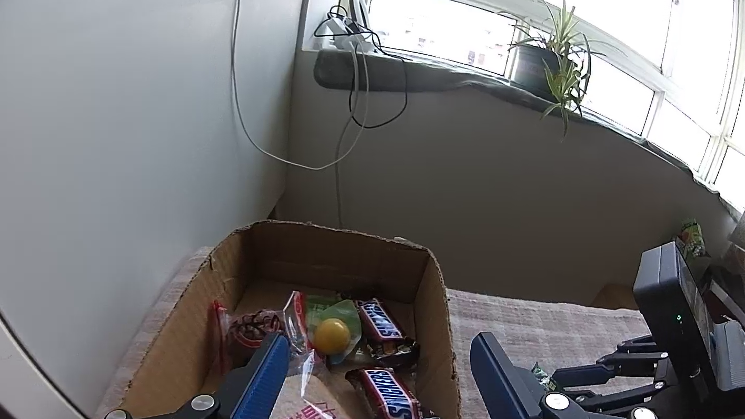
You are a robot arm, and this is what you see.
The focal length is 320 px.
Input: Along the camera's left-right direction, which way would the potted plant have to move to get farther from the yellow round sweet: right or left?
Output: Right
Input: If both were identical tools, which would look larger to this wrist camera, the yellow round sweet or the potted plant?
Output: The yellow round sweet
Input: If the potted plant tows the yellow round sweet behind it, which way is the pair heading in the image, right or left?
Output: Right
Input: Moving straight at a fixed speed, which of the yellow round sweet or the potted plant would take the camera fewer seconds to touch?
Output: The yellow round sweet
